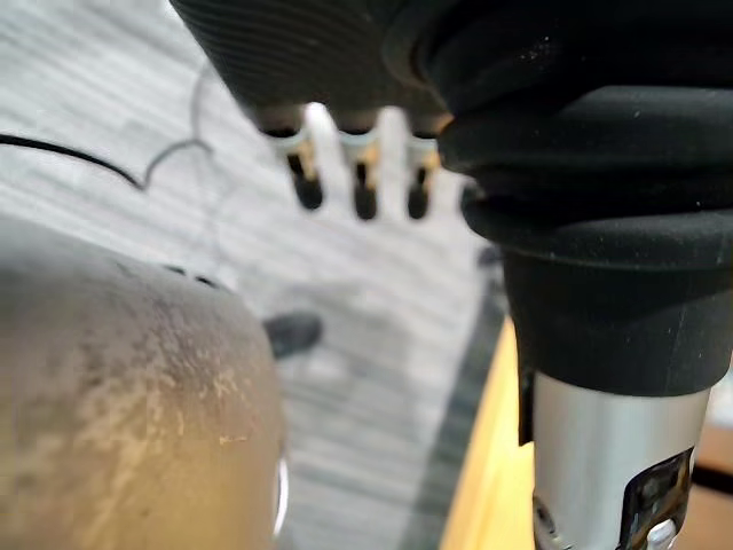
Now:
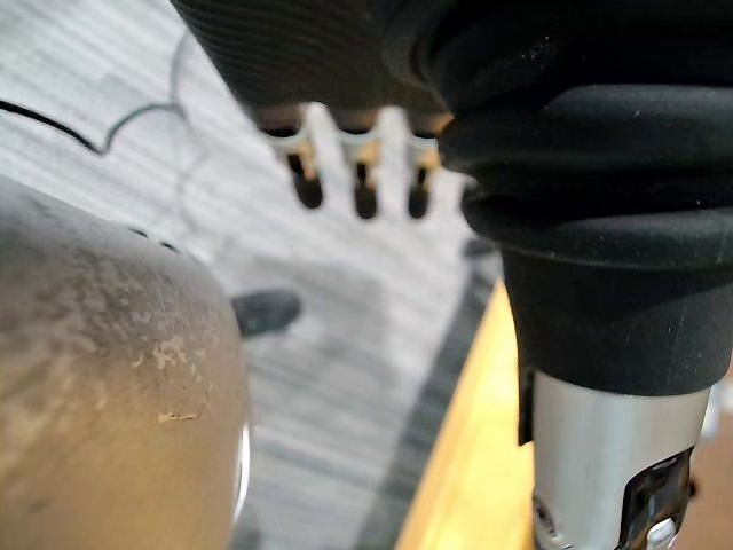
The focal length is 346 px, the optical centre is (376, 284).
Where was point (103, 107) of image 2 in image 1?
[130, 153]
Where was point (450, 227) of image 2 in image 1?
[460, 234]
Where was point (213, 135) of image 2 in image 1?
[230, 169]
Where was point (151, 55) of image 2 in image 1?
[169, 100]
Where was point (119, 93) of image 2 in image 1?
[143, 137]
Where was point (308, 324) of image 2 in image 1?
[331, 344]
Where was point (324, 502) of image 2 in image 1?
[359, 522]
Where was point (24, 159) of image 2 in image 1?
[57, 207]
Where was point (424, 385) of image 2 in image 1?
[450, 398]
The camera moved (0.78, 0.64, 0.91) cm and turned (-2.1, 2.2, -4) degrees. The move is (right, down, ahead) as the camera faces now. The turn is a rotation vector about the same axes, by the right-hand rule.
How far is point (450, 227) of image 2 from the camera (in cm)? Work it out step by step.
Same point in image 1: (460, 234)
Lens distortion: small
With the camera's turn undone = (460, 234) rotated by (2.1, -2.2, 4) degrees = (450, 227)
Shift in x = 450 − 450 = 0 px, too small to triangulate
Depth ≈ 69.8 cm
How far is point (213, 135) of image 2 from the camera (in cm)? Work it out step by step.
Same point in image 1: (230, 169)
Lens distortion: small
With the camera's turn undone = (230, 169) rotated by (2.1, -2.2, 4) degrees = (221, 142)
Shift in x = 221 − 213 = 8 px, too small to triangulate
Depth ≈ 52.1 cm
